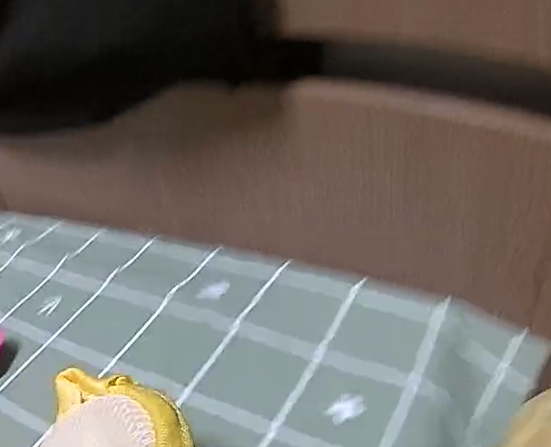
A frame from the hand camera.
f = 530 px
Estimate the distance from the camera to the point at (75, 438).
12.7 cm.

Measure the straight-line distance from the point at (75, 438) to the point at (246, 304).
16.3 cm.

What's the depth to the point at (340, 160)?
27.3 cm.

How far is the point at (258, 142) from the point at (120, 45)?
9.1 cm.

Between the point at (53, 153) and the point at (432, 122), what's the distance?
27.1 cm.

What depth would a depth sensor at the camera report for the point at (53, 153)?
37.0 cm.

